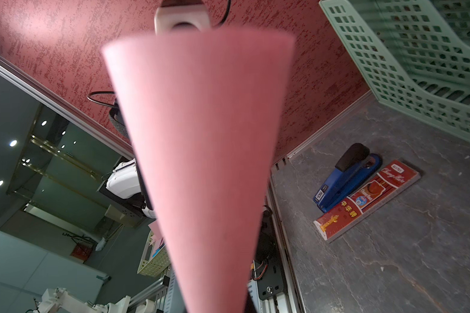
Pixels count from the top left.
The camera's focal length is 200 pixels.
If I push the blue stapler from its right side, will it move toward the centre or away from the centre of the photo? Toward the centre
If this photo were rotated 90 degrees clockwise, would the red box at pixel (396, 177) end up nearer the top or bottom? Bottom
